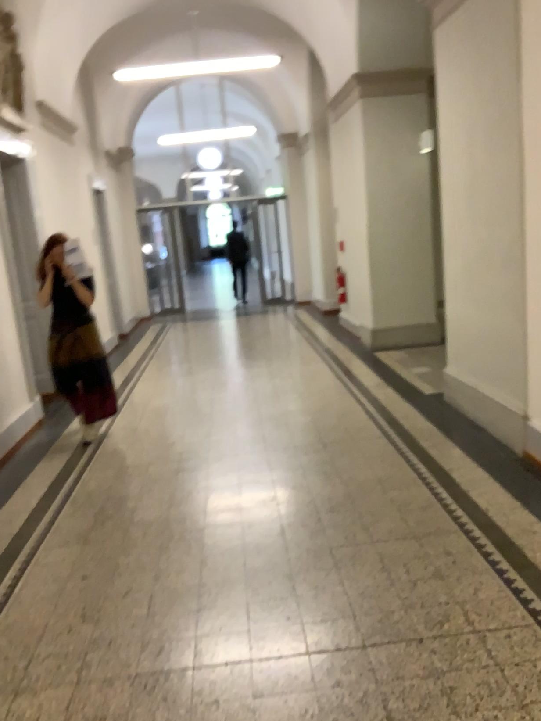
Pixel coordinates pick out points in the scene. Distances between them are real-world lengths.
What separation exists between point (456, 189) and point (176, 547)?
122 inches

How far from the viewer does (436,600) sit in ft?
8.94

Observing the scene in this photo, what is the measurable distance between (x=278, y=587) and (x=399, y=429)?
7.29 feet

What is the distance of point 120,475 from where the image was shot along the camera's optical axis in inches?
183

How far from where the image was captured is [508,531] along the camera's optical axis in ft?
10.7

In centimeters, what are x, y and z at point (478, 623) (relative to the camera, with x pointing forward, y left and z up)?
(254, -76, -96)

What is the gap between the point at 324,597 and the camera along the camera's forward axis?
2.84m

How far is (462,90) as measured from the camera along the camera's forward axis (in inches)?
179

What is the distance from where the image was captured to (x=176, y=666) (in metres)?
2.47

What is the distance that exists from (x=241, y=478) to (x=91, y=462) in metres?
1.27

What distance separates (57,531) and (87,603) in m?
0.92

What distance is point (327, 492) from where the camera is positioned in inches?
158

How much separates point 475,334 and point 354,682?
3.06m

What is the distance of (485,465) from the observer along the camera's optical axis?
4.09 m

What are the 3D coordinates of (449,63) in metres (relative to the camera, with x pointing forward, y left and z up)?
(4.65, -1.17, 1.93)

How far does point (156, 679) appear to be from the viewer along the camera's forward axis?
2401 millimetres

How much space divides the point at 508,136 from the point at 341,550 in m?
2.51

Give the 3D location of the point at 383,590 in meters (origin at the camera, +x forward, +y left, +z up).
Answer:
(2.84, -0.46, -0.93)
